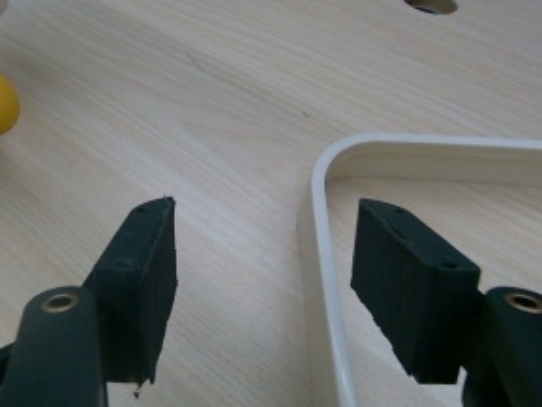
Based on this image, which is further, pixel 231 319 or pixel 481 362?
pixel 231 319

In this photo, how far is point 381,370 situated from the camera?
0.17m

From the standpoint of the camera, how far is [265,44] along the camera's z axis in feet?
1.01

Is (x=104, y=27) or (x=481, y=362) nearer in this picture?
(x=481, y=362)

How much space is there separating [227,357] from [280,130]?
5.50 inches

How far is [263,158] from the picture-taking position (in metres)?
0.23

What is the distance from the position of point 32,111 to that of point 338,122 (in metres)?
0.19

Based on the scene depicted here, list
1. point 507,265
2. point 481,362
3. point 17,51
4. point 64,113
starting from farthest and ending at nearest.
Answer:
1. point 17,51
2. point 64,113
3. point 507,265
4. point 481,362

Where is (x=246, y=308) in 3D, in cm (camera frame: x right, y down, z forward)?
(-1.1, 4.5, 17.6)

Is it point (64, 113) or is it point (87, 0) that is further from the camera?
point (87, 0)

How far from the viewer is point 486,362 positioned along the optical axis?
71 millimetres

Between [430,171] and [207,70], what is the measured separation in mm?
157

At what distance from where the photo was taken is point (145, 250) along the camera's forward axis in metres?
0.07

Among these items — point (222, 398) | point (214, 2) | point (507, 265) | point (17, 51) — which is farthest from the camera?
point (214, 2)

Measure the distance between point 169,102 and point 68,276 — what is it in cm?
12.9

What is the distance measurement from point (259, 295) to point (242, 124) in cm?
11.2

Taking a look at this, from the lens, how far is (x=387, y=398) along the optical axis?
0.16 m

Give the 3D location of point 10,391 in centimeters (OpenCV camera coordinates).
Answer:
(-3.2, 2.3, 4.6)

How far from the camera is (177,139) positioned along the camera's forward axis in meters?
0.23

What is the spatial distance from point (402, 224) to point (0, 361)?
8.0 centimetres

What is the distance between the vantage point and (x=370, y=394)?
0.16m

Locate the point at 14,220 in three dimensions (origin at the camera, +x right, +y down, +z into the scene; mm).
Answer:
(-124, 8, 184)

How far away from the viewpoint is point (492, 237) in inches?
8.68
